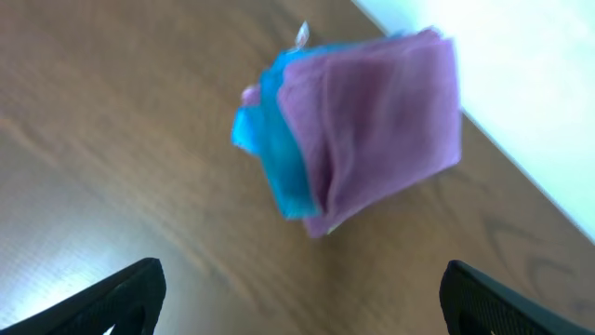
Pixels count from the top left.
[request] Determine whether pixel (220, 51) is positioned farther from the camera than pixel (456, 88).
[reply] yes
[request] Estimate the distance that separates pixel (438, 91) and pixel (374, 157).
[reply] 7.7 cm
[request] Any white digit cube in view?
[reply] no
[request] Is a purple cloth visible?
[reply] yes
